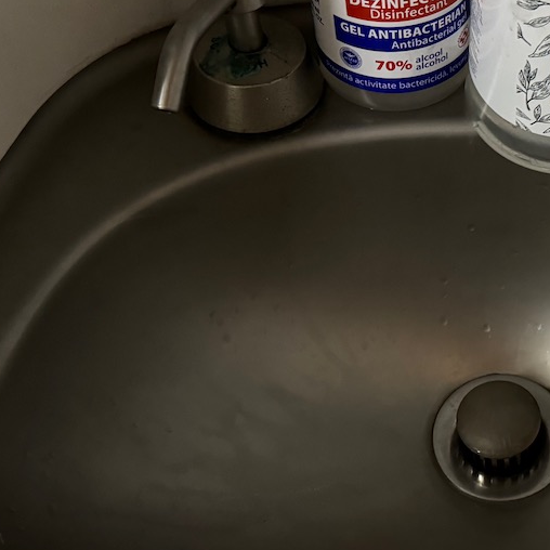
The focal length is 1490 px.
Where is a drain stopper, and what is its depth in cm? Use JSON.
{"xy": [500, 430], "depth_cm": 54.4}
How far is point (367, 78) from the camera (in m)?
0.54
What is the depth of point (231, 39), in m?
0.56
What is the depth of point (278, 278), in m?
0.57
